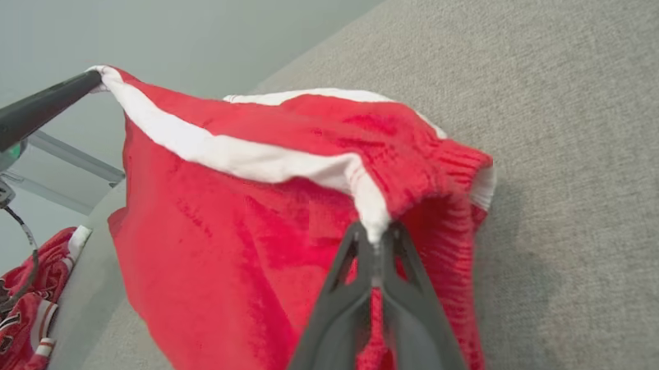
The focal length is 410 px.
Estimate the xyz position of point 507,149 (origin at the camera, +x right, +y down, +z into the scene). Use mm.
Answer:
(73, -14, 162)

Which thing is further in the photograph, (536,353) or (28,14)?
(28,14)

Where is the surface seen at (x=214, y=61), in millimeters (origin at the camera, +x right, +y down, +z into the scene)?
(-214, -232, 788)

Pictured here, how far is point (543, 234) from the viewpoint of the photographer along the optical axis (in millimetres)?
136

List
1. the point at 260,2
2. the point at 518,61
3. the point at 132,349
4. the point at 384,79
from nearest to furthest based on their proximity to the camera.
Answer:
the point at 518,61 < the point at 384,79 < the point at 132,349 < the point at 260,2

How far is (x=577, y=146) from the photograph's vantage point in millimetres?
143

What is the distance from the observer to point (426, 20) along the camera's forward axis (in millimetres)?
256

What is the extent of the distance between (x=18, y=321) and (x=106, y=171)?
757mm

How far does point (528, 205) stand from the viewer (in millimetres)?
145

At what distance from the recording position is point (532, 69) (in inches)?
6.85

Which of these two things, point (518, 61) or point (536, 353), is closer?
point (536, 353)

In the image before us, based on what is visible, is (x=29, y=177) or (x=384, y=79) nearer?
(x=384, y=79)

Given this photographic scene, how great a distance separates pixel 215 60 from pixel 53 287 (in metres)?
0.47

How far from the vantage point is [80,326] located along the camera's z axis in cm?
40.8

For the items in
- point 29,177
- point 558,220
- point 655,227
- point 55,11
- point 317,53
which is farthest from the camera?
point 29,177

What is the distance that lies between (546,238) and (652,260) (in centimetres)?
3.1

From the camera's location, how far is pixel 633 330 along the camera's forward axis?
0.11 metres

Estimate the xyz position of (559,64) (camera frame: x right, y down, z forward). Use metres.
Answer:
(0.097, -0.051, 0.166)

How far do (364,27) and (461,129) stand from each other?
16.7 centimetres

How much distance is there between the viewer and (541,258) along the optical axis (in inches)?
5.22

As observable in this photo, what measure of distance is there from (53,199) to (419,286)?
1.17 m

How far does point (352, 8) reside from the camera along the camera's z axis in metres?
0.66

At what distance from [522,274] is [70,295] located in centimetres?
51.6
